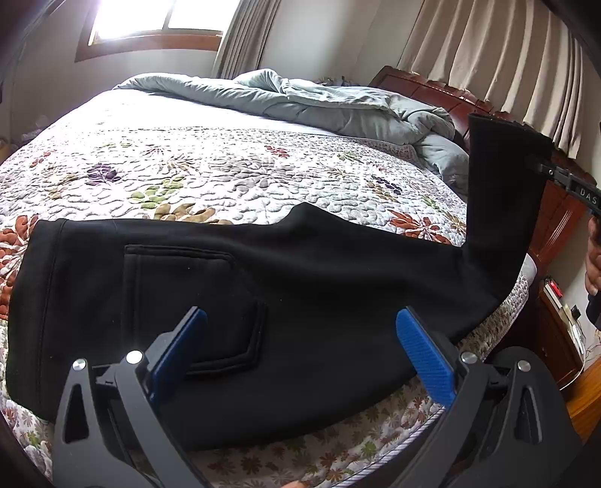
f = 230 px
- Quick one: the floral quilted bedspread at [233, 177] nearer the lens than the stitched back pocket at [187, 300]?
A. No B. Yes
- A
- Which has more distance from the camera: point [376, 212] or the rumpled grey-green duvet at [319, 101]?
A. point [376, 212] B. the rumpled grey-green duvet at [319, 101]
- B
- what depth is point [281, 309] at
A. 2.3 cm B. 4.6 cm C. 9.1 cm D. 18.0 cm
- D
- Could you estimate how far point [372, 360] is from the camera?
A. 24.8 cm B. 11.5 cm C. 7.9 cm D. 16.9 cm
- D
- What's the depth to point [407, 159]?
A. 86.6 cm B. 159.0 cm
- A
